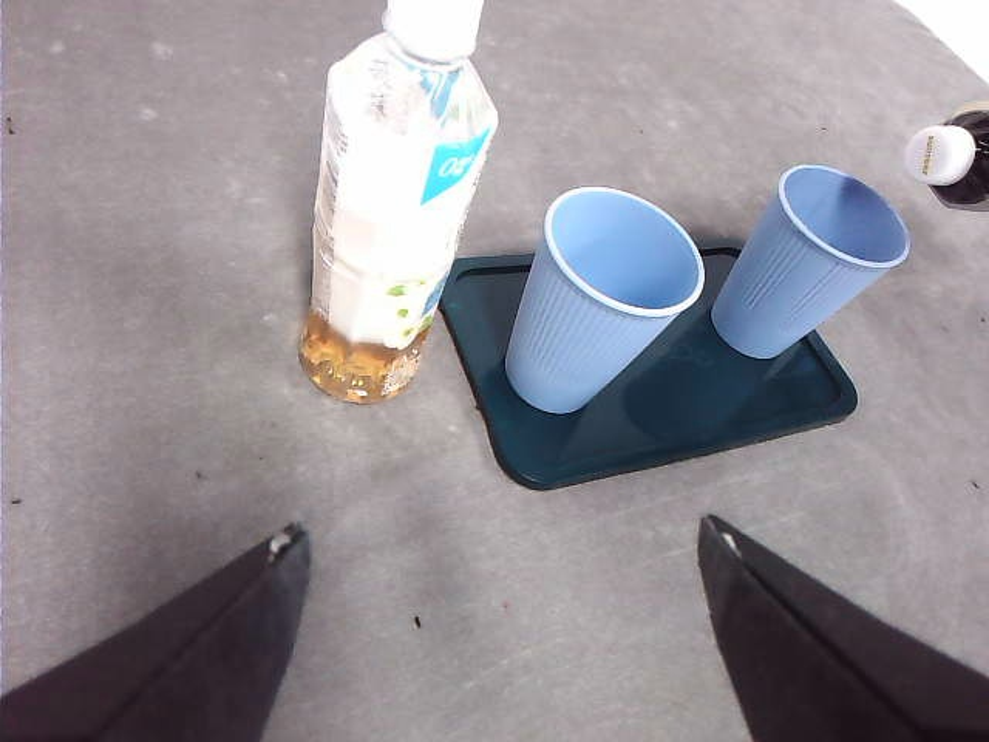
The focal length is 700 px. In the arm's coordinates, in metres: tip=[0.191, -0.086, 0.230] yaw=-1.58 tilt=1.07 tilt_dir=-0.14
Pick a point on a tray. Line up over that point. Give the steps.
Tray: pixel (680, 419)
Going straight down, the gripper lands: below the picture
Offset right in the picture ≈ 0.157 m
Offset up in the picture ≈ 0.196 m
Picture right, in the arm's axes = (cos(yaw), sin(yaw)) = (cos(-1.58), sin(-1.58)) = (-0.009, -1.000)
Picture up, in the arm's axes = (-sin(yaw), cos(yaw)) = (1.000, -0.009)
Move = offset right × picture right + offset up × picture up = 0.157 × (-0.009, -1.000) + 0.196 × (1.000, -0.009) = (0.195, -0.159) m
Target = tip + move = (0.191, -0.086) + (0.195, -0.159) = (0.386, -0.245) m
Distance to move = √(0.195² + (-0.159)²) = 0.252 m
Lined up already (within 0.02 m)? 0.252 ≥ 0.02, so no
